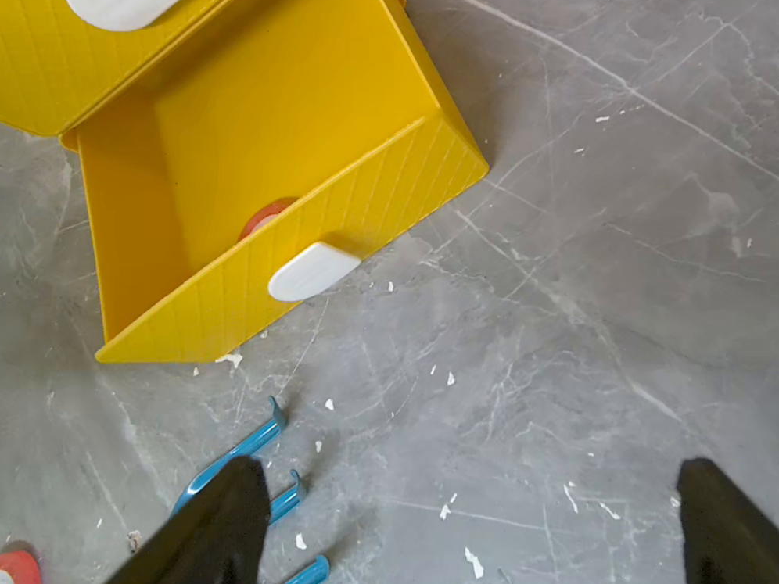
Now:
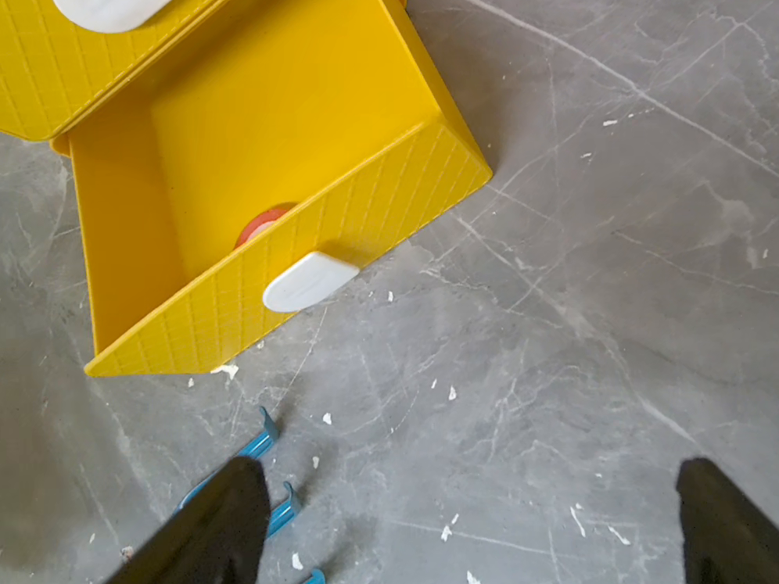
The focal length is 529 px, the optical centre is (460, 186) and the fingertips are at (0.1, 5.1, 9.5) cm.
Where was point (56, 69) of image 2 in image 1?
[67, 66]
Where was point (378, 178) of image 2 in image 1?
[379, 171]
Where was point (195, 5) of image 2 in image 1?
[202, 5]
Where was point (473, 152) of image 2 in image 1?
[471, 147]
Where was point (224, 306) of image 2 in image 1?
[230, 295]
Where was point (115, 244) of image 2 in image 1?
[123, 236]
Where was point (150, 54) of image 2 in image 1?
[157, 52]
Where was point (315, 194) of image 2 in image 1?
[318, 187]
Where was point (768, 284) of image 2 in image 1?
[751, 271]
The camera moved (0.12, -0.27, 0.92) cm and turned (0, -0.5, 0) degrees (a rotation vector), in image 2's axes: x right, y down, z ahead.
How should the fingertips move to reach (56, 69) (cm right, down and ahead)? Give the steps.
In image 1: (67, 66)
Lens distortion: small
Without the rotation = (67, 66) rotated by (0, 0.5, 0) degrees = (74, 67)
Parallax in x = 74 - 56 = 18 px
Pixels from centre = 74 - 460 = -386 px
Depth = (focal length * move right - pixels from centre * move ahead) / parallax = (529 * 0.12 - (-386) * 0.92) / 18 = (63.48 - (-355.12)) / 18 = 418.6 / 18 = 23.3 cm
Right of the camera: about -17.9 cm
Down from the camera: about -4.8 cm
Offset = (right, down, depth) - fingertips = (-17.9, -4.8, 23.3) - (0.1, 5.1, 9.5) = (-18.0, -9.9, 13.8) cm
Between the fingers? no
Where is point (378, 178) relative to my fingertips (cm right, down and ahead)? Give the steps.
In image 1: (379, 171)
Lens distortion: small
Without the rotation = (379, 171) rotated by (0, 0.5, 0) degrees = (384, 171)
Parallax in y = 171 - 178 = -7 px, too small to triangulate
Estimated depth: about 20.8 cm
Right of the camera = (x - centre x) * depth / focal length = (378 - 460) * 20.8 / 529 = -3.2 cm
Down from the camera = (y - centre y) * depth / focal length = (178 - 186) * 20.8 / 529 = -0.3 cm
Offset = (right, down, depth) - fingertips = (-3.2, -0.3, 20.8) - (0.1, 5.1, 9.5) = (-3.3, -5.4, 11.3) cm
Between the fingers? no
